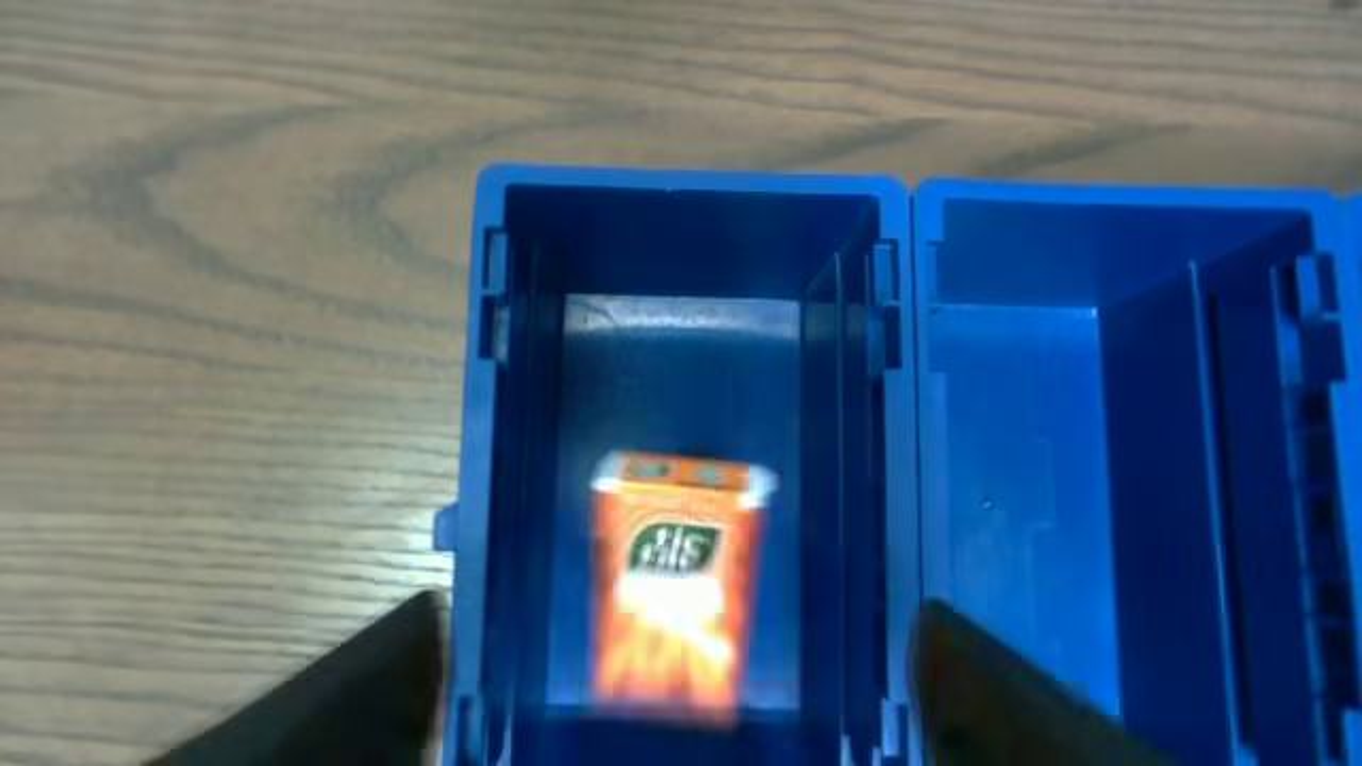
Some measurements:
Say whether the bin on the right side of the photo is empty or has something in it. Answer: The part of the right bin that can be seen looks empty.
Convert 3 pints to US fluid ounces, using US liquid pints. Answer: 48 US fluid ounces
Next: overall length of the orange candy box @ (679,596). (Unit: inches) Digits only. Answer: 2.6
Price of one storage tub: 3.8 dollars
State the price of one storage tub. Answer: One storage tub costs 3.8 dollars.
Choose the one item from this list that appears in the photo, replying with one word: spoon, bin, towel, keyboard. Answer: Bin
teleop here, will the orange candy box @ (679,596) fit between the pads at 3.9 inches open? Answer: yep
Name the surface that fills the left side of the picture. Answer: A wood-grain tabletop
